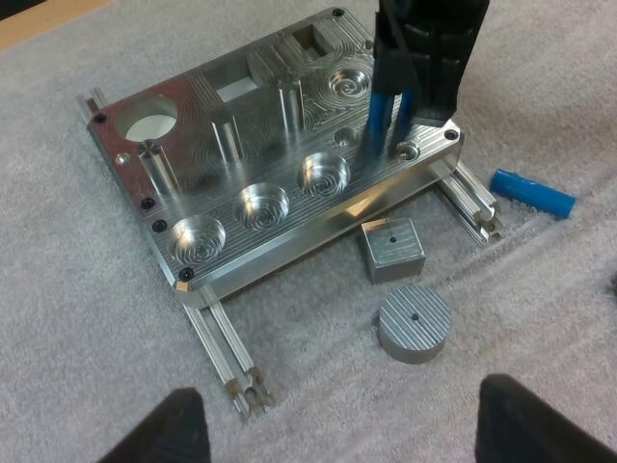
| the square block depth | 44 centimeters. |
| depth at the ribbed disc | 41 centimeters. |
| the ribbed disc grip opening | 5 centimeters. |
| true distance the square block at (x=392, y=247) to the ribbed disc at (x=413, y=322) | 6 centimeters. |
